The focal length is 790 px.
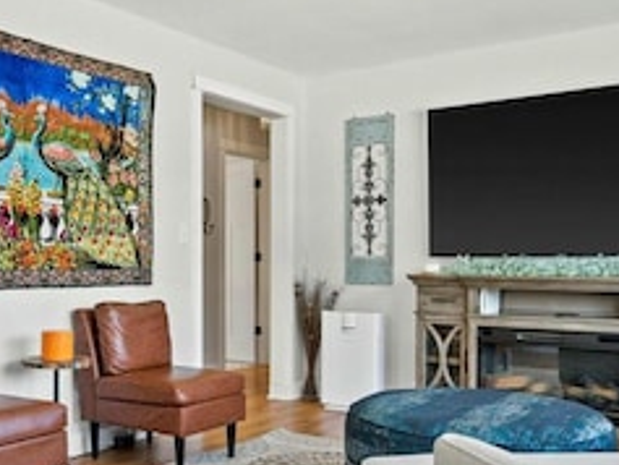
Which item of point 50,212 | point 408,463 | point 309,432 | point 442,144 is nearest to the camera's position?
point 408,463

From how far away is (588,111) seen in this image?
5.37 metres

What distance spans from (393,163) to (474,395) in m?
2.80

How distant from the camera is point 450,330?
17.7ft

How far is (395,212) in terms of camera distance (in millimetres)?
5981

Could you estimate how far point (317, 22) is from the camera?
497 centimetres

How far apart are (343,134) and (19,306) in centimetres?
315

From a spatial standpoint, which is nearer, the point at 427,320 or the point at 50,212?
the point at 50,212

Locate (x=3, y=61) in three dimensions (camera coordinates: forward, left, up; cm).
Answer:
(376, 152, 85)

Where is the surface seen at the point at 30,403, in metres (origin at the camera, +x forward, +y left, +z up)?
(2.95, 1.11, -0.68)

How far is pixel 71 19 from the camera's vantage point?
4232 millimetres

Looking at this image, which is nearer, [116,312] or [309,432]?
[116,312]

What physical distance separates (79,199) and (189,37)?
4.92ft

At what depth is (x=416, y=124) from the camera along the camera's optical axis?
19.7ft

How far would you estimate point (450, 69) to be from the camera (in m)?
5.87

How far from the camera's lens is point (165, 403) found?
3.66 metres

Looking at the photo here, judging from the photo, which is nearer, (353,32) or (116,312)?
(116,312)

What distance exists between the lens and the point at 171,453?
415 cm

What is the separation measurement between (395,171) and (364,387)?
159 centimetres

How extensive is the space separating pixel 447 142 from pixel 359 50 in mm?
880

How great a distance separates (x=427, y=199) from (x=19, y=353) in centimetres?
317

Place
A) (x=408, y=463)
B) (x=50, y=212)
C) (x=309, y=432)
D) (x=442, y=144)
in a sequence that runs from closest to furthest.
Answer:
(x=408, y=463)
(x=50, y=212)
(x=309, y=432)
(x=442, y=144)

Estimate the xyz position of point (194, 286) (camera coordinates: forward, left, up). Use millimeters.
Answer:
(5138, 771, -354)
